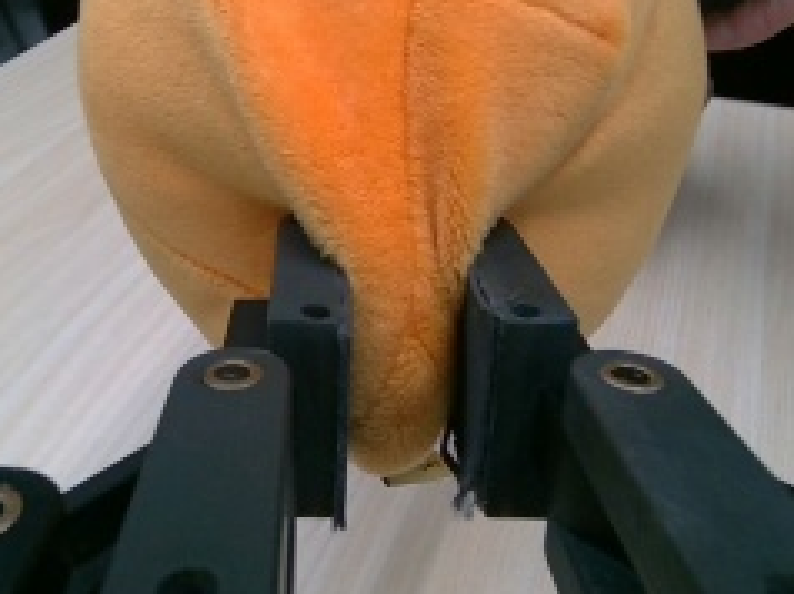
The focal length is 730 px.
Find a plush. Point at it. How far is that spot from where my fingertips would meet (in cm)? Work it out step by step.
Where the fingertips would meet: at (388, 275), depth ≈ 11.4 cm
Plush: at (391, 51), depth ≈ 8.2 cm
Ahead = object depth − fingertip depth = 8.2 − 11.4 = -3.2 cm
Right of the fingertips ≈ -0.2 cm
Down from the fingertips ≈ -2.7 cm
Total distance = √(ahead² + right² + down²) = √((-3.2)² + (-0.2)² + (-2.7)²) = 4.2 cm
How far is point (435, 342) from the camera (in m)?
0.088
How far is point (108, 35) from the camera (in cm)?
8.8
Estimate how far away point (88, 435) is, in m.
0.263
